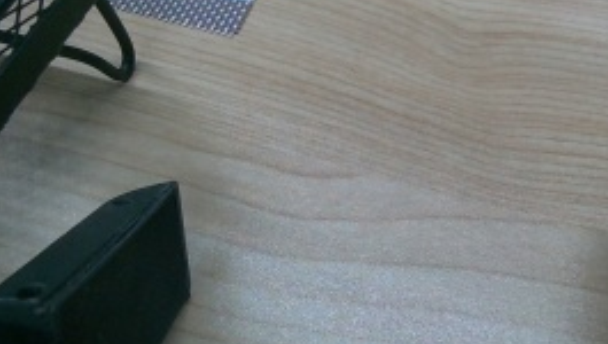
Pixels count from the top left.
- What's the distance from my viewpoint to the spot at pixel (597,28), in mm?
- 122 mm.
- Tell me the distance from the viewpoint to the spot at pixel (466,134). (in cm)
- 11 cm.
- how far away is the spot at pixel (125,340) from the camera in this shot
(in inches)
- 3 in.
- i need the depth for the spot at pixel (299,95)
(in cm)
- 12 cm.
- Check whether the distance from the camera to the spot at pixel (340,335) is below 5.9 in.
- Yes.
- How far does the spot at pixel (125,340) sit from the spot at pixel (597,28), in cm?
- 13 cm.
